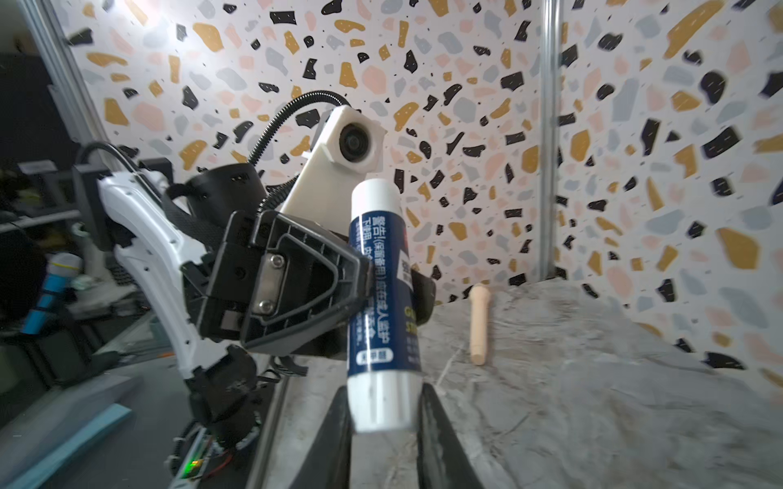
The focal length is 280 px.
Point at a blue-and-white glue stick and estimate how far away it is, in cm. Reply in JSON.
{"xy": [384, 367], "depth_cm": 8.5}
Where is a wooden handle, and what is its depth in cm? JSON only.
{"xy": [479, 292], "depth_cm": 66.7}
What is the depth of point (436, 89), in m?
0.672
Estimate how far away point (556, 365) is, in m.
0.489
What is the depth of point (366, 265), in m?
0.094
